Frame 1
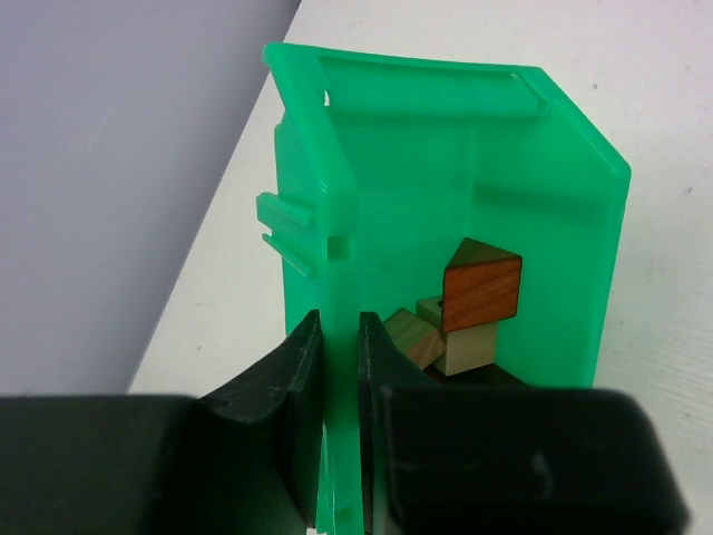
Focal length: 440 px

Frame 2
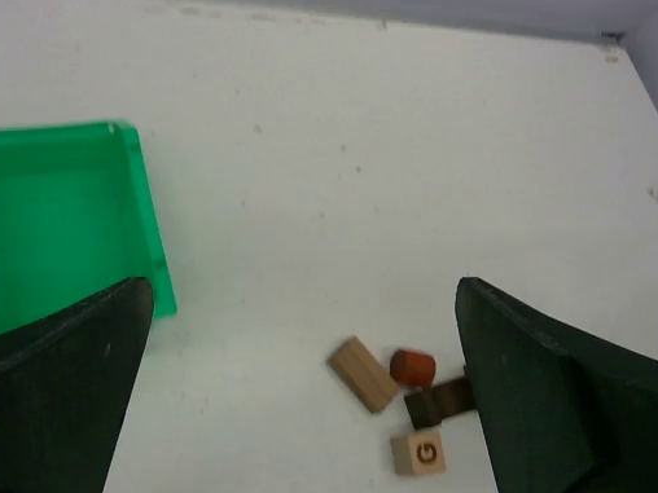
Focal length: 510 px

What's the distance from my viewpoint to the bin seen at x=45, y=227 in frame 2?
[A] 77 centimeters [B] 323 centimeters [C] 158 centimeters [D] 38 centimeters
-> [D] 38 centimeters
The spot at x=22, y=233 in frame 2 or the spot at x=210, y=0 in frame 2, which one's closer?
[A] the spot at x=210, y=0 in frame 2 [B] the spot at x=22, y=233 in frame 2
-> [B] the spot at x=22, y=233 in frame 2
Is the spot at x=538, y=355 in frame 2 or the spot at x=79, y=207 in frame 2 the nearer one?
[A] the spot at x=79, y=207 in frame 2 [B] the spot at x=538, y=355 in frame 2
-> [B] the spot at x=538, y=355 in frame 2
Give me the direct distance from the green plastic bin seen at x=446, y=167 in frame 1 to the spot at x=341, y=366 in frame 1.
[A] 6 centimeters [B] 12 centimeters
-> [B] 12 centimeters
